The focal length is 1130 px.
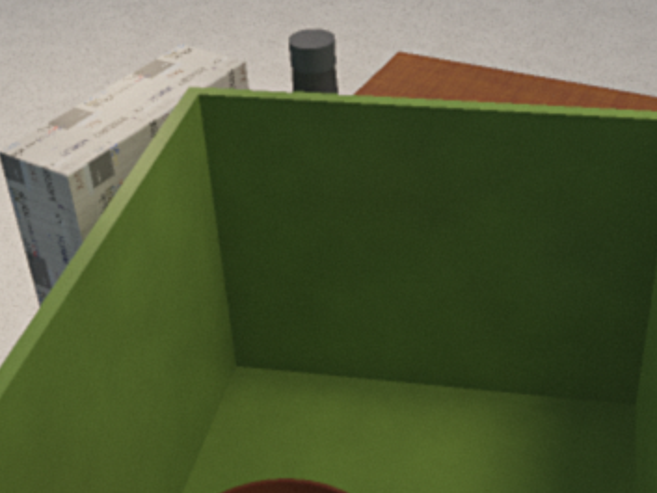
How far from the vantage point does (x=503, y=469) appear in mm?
713

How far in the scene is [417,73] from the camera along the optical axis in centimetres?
119.3

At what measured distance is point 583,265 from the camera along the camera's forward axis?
2.298 feet

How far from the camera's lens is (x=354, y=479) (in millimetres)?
714

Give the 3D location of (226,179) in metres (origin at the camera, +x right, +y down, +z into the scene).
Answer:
(-0.065, -0.042, 0.721)

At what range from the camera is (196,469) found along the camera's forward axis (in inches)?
28.70

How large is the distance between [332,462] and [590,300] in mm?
197

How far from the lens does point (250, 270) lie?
29.90 inches

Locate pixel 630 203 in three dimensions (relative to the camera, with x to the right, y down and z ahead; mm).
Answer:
(180, -25, 669)

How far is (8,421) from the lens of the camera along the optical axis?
47.8cm

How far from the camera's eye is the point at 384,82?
1179mm

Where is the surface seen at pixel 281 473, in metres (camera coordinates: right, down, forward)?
(-0.030, 0.147, 0.722)

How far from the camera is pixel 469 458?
72.3 cm
